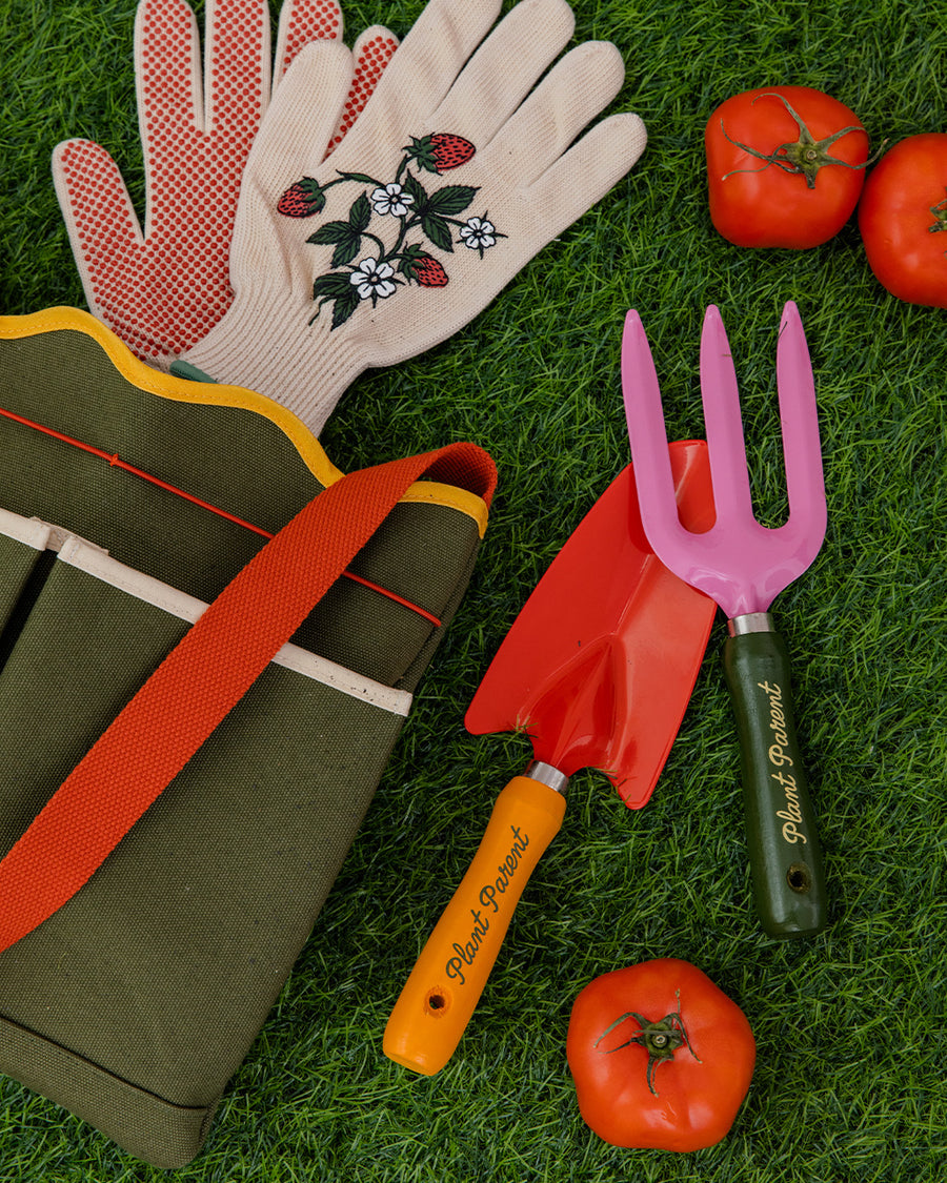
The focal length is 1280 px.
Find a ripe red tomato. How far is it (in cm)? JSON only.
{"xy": [659, 1056], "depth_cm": 48.6}
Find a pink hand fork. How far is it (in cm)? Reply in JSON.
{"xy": [745, 590], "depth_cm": 51.2}
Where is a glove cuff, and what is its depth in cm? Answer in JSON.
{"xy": [278, 357], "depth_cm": 54.2}
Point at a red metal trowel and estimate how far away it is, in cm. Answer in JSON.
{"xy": [573, 720], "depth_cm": 52.6}
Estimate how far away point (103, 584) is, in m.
0.446
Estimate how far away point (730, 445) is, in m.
0.525
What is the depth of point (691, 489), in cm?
53.7
